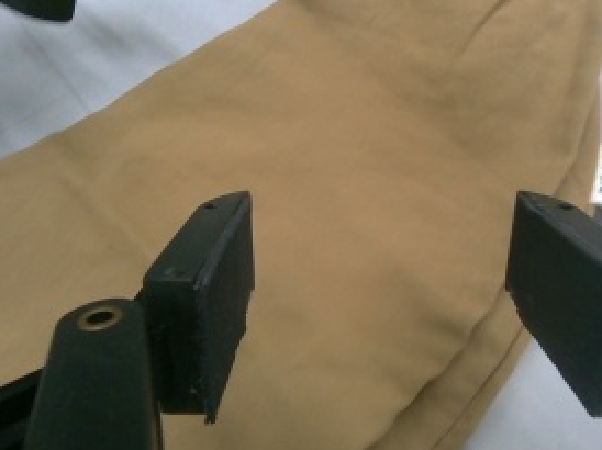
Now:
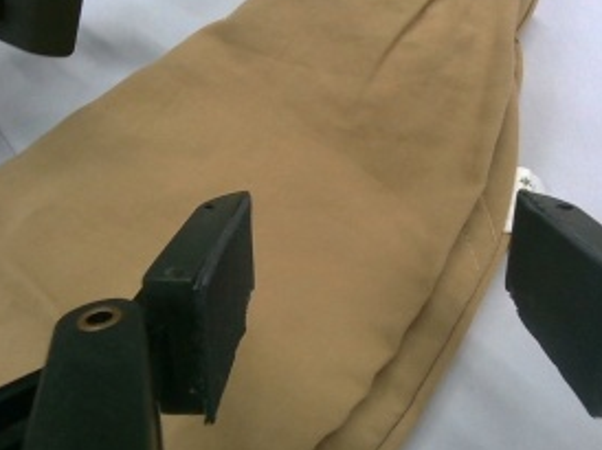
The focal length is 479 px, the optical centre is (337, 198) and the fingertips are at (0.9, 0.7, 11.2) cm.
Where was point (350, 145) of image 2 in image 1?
[438, 114]
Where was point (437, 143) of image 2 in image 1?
[526, 115]
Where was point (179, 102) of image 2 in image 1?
[264, 65]
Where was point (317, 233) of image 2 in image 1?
[404, 197]
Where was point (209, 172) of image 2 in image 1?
[295, 134]
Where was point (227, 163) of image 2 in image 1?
[312, 126]
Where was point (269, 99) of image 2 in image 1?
[355, 67]
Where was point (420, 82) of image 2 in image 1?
[512, 56]
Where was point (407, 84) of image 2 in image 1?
[498, 57]
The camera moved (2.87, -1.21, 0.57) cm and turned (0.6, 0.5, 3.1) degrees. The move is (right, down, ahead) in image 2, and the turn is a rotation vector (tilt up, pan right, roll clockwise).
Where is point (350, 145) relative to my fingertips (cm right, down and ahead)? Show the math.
Same point in image 1: (438, 114)
Lens distortion: small
Corrected for the turn = (438, 114) rotated by (-0.6, -0.5, -3.1) degrees = (429, 114)
Shift in x = 429 − 350 = 79 px
Pixels from centre = 429 − 337 = 92 px
Depth = (focal length × move right − pixels from centre × move ahead) ÷ shift = (479 × 2.87 − 92 × 0.57) ÷ 79 = (1374.73 − 52.44) ÷ 79 = 1322.29 ÷ 79 = 16.7 cm
Right of the camera = (x − centre x) × depth ÷ focal length = (350 − 337) × 16.7 ÷ 479 = 0.5 cm
Down from the camera = (y − centre y) × depth ÷ focal length = (145 − 198) × 16.7 ÷ 479 = -1.8 cm
From the fingertips = (right, down, depth) − fingertips = (0.5, -1.8, 16.7) − (0.9, 0.7, 11.2) = (-0.4, -2.5, 5.5) cm
Between the fingers? no
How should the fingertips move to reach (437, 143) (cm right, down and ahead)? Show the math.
Same point in image 1: (526, 115)
Lens distortion: small
Corrected for the turn = (526, 115) rotated by (-0.6, -0.5, -3.1) degrees = (516, 110)
Shift in x = 516 − 437 = 79 px
Pixels from centre = 516 − 337 = 179 px
Depth = (focal length × move right − pixels from centre × move ahead) ÷ shift = (479 × 2.87 − 179 × 0.57) ÷ 79 = (1374.73 − 102.03) ÷ 79 = 1272.7 ÷ 79 = 16.1 cm
Right of the camera = (x − centre x) × depth ÷ focal length = (437 − 337) × 16.1 ÷ 479 = 3.4 cm
Down from the camera = (y − centre y) × depth ÷ focal length = (143 − 198) × 16.1 ÷ 479 = -1.8 cm
From the fingertips = (right, down, depth) − fingertips = (3.4, -1.8, 16.1) − (0.9, 0.7, 11.2) = (2.5, -2.5, 4.9) cm
Between the fingers? no
